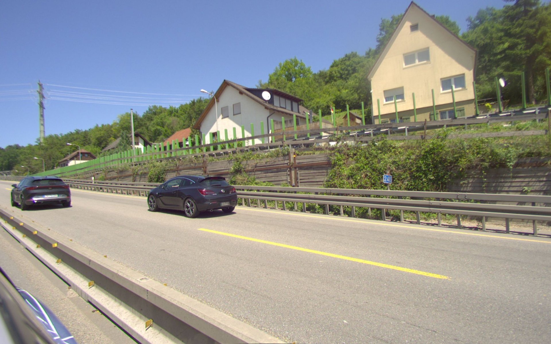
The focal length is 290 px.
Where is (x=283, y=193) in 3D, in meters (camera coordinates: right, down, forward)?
(0.56, 1.00, 12.90)

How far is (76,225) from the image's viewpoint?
8.92 m

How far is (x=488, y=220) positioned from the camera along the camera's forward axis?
7.24 meters

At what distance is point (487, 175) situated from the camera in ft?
27.4

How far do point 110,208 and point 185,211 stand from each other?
5.19m

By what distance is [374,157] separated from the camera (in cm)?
1037

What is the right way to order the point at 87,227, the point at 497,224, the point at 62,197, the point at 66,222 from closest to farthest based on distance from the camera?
the point at 497,224, the point at 87,227, the point at 66,222, the point at 62,197

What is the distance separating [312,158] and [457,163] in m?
5.08

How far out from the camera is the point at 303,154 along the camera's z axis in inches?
490

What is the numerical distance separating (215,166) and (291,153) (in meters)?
5.40

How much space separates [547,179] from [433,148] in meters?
2.82

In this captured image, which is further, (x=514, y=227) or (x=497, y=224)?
(x=497, y=224)

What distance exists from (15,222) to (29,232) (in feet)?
5.01

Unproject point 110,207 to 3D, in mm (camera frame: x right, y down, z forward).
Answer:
(-7692, 1703, 13663)

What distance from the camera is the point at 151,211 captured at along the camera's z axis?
11.8 metres

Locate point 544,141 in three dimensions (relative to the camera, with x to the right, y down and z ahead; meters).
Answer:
(7.36, -0.78, 7.72)

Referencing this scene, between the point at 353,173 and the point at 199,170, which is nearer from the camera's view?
the point at 353,173

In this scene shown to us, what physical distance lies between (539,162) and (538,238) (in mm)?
2492

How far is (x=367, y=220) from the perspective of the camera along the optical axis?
892cm

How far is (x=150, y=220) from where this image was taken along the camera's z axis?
381 inches

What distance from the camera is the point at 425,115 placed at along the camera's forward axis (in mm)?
23491

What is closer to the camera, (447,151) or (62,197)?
(447,151)

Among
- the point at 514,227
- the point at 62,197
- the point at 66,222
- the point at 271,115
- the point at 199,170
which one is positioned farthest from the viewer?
the point at 271,115
